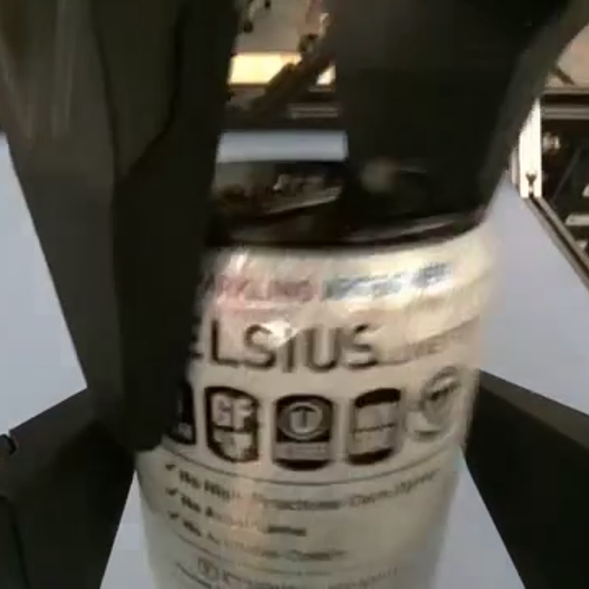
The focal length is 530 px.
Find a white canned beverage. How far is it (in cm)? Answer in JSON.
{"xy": [296, 476], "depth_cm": 7.2}
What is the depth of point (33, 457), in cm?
6.8
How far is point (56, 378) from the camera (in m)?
0.34
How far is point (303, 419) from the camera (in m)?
0.07
